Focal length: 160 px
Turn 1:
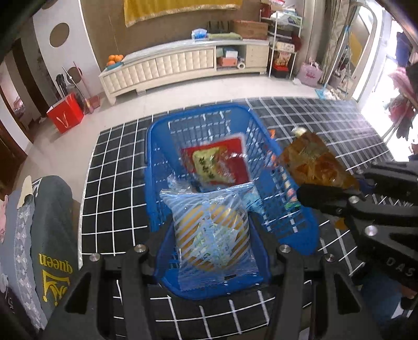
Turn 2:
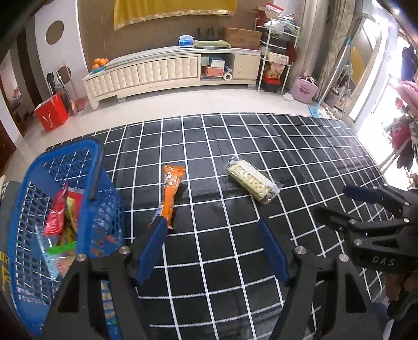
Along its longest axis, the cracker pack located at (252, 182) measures 10 centimetres.
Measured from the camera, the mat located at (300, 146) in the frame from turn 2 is 34 centimetres away.
